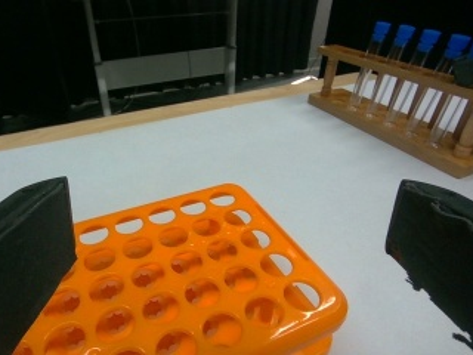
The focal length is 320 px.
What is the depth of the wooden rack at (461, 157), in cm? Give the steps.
Real size ≈ 9.1 cm
Opposite edges: (399, 148), (420, 68)
Apparent size = sqrt((420 - 399)^2 + (148 - 68)^2) = 83 px
Depth = focal length * real size / apparent size = 320 * 9.1 / 83 = 35.1 cm
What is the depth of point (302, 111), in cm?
48.4
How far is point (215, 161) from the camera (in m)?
0.37
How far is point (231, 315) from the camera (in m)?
0.15
